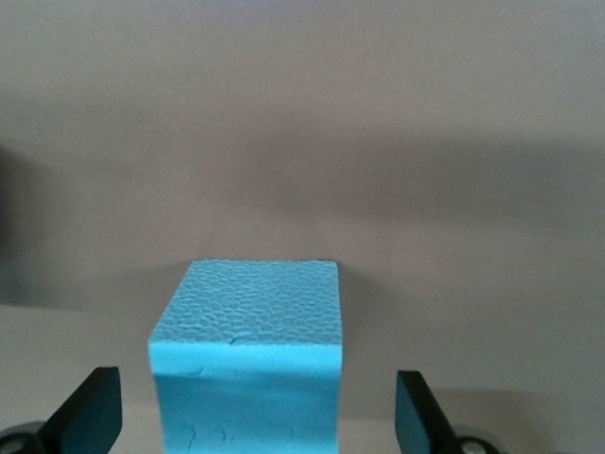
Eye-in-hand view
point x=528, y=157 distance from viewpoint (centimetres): 18
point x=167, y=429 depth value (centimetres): 15
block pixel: x=247, y=384
